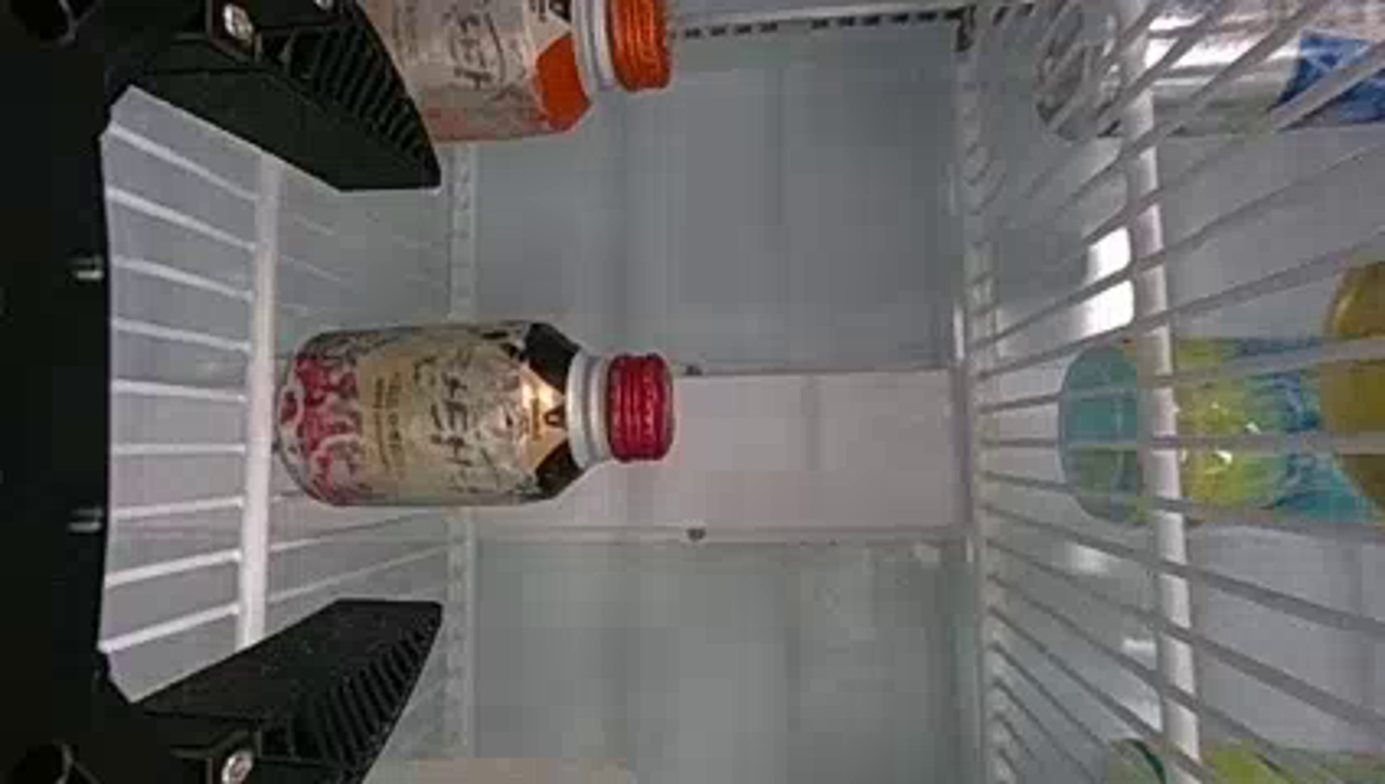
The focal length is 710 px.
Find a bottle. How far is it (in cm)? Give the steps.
Position in the image: (465, 416)
Edges: (279, 414), (671, 414)
Span in the image = 671 - 279 = 392 px
Real span ≈ 12.9 cm
Depth = focal length × real span / span in the image = 710 × 12.9 / 392 = 23.4 cm
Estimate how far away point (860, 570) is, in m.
0.385
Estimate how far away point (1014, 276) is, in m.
0.340
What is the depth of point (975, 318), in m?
0.368
